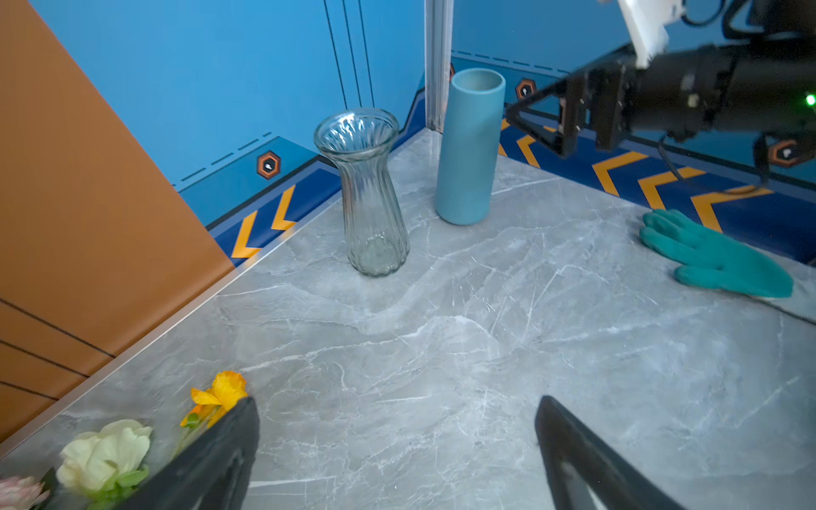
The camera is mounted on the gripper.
Q1. A sideways reach starts at the blue cylinder vase and ends at the yellow bloom. Which image direction is that, right or left?
A1. left

Q2. If a divider were set up midway between the yellow bloom and the blue cylinder vase, which compartment would the yellow bloom end up in, from the camera's view: left or right?
A2. left

Q3. Suppose a haze effect is added that grows stronger toward the bottom of the picture; which of the blue cylinder vase or the yellow bloom looks hazier?
A3. the yellow bloom

Q4. If paint floods the photo upward from the bottom, does the yellow bloom stay clear of it longer than the blue cylinder vase?
A4. no

